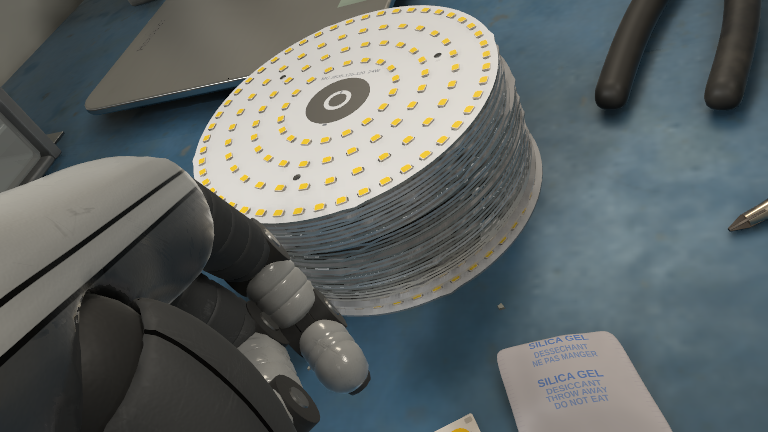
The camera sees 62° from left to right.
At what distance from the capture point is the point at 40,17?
0.635m

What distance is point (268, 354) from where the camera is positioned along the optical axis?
0.521 feet

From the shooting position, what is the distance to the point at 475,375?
205mm

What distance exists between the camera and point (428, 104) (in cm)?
22.2

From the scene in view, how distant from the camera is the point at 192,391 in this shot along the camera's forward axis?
8.1 cm

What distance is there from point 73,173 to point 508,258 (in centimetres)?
15.9

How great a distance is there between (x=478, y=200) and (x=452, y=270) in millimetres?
29

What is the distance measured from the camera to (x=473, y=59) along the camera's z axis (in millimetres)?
231

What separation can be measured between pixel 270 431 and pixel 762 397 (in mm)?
143

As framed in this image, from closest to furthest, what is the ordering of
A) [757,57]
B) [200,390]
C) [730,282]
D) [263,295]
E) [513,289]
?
[200,390]
[263,295]
[730,282]
[513,289]
[757,57]

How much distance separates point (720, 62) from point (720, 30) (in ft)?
0.135

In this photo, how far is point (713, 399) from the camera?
0.570 ft

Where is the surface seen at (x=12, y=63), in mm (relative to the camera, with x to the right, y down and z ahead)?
(-349, -143, 603)

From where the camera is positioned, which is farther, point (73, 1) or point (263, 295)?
point (73, 1)

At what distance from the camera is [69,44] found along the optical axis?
23.16 inches

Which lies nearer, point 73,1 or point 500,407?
point 500,407

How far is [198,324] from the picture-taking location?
0.089 metres

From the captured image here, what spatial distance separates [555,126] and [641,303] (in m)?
0.096

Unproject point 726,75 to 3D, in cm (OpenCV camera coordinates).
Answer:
(12.6, -5.2, 23.6)

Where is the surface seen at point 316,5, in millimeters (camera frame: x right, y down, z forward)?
(-42, -131, 400)

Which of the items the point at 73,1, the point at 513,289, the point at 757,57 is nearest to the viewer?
the point at 513,289

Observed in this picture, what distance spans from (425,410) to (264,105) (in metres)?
0.138

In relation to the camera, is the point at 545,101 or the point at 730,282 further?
the point at 545,101
